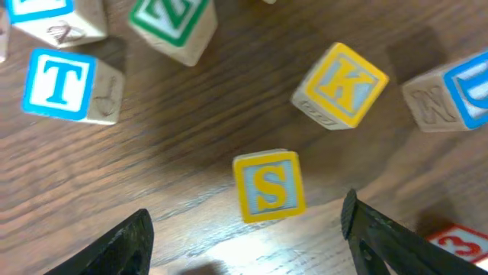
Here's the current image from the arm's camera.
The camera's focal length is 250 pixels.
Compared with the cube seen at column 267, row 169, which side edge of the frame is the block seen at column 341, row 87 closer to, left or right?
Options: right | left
right
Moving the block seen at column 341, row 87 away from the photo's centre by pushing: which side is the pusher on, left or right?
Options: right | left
left
